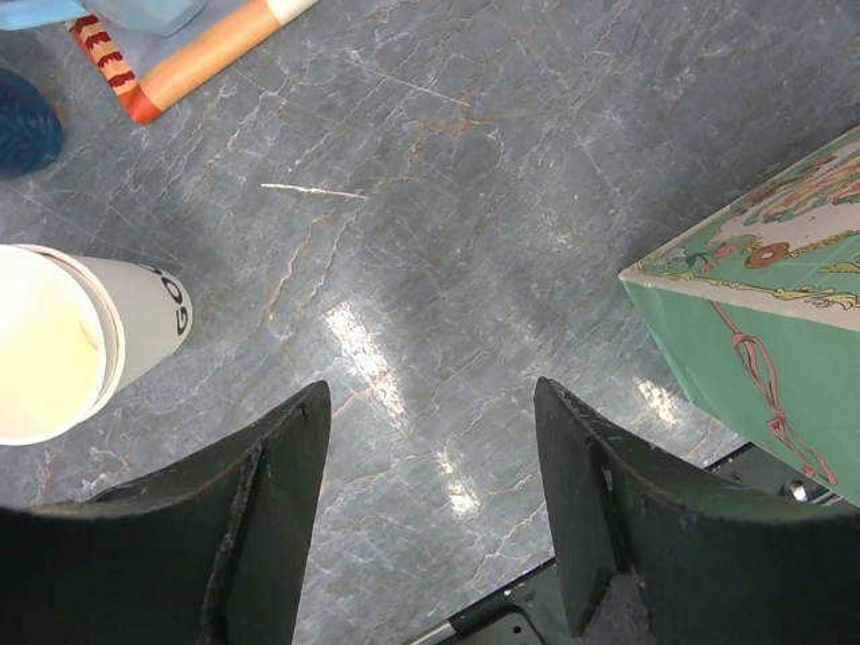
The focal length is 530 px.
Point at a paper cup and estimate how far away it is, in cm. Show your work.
Location: (51, 335)
Edges: (53, 262), (53, 437)
Size in pixels = 437 - 262 = 175 px
True size ≈ 7.9 cm
Distance = focal length * true size / size in pixels = 530 * 7.9 / 175 = 23.9 cm
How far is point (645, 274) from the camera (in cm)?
32.6
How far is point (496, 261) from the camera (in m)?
0.36
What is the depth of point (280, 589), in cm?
10.2
